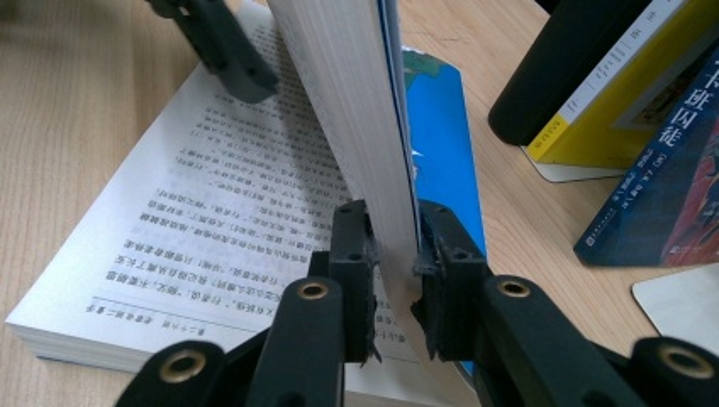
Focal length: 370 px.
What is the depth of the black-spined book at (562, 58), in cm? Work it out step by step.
Actual span ≈ 4.2 cm
Edge pixels: (537, 37), (584, 77)
Span in pixels = √((584 − 537)² + (77 − 37)²) = 62 px
Distance = focal length × actual span ÷ span in pixels = 370 × 4.2 ÷ 62 = 25.1 cm
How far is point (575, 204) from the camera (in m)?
0.273
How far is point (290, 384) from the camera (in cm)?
4.9
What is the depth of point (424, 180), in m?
0.196
